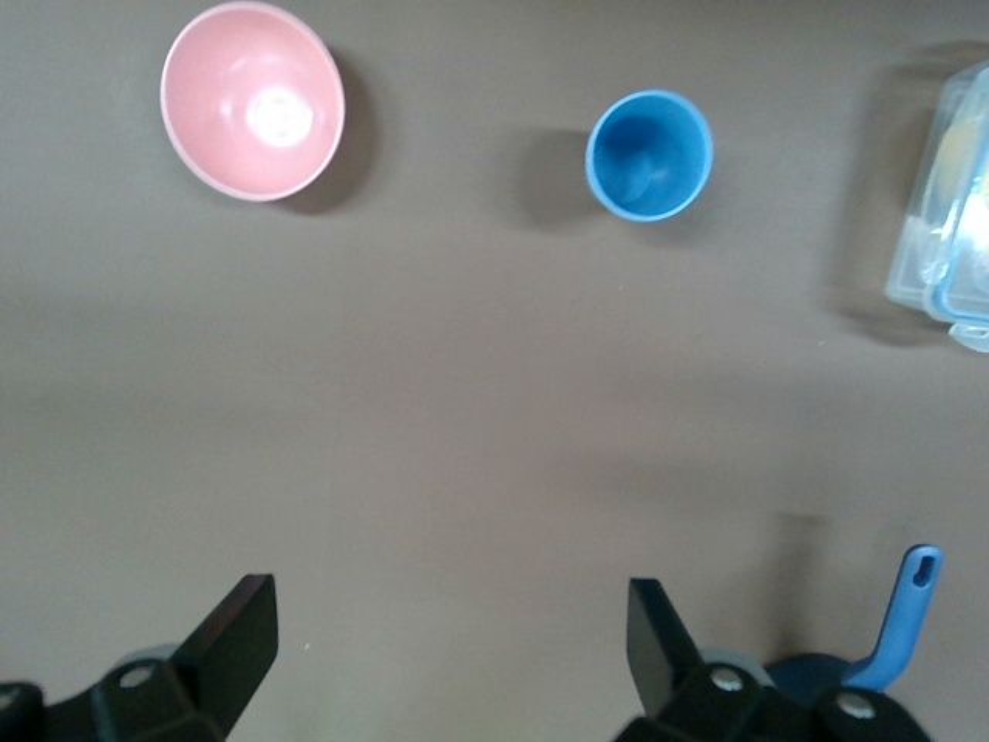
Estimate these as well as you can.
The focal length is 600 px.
Along the approach direction, how far must the gripper still advance to reach the blue cup? (in mm) A rough figure will do. Digits only.
346

gripper has to go right for the blue cup? Write 1 for yes and 0 for no.
1

